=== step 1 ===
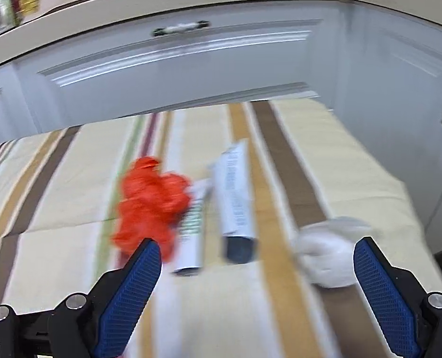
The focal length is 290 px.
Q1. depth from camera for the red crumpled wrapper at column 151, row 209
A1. 20.6 cm

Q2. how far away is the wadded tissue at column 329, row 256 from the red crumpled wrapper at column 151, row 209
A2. 12.4 cm

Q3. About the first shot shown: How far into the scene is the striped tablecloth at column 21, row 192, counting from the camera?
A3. 29.6 cm

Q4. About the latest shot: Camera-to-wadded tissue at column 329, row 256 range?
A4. 15.9 cm

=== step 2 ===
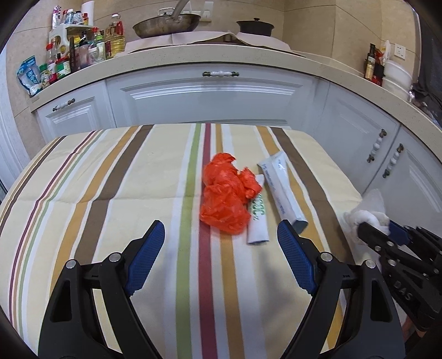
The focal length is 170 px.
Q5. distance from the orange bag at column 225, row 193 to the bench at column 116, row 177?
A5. 17.2 cm

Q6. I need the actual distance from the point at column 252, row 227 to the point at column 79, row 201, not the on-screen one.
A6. 23.5 cm

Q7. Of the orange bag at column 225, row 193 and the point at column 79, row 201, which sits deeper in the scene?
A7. The point at column 79, row 201

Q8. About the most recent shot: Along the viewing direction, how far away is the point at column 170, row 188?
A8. 20.6 cm

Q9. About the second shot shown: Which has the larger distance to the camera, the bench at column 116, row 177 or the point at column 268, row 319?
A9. The bench at column 116, row 177

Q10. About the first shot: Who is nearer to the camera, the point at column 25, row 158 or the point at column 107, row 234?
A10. The point at column 107, row 234

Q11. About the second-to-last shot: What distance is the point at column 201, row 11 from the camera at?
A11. 52.9 cm

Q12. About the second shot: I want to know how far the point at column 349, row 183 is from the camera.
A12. 22.7 cm

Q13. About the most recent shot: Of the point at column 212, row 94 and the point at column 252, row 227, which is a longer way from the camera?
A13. The point at column 212, row 94

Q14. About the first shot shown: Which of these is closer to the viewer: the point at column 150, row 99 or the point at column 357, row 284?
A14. The point at column 357, row 284

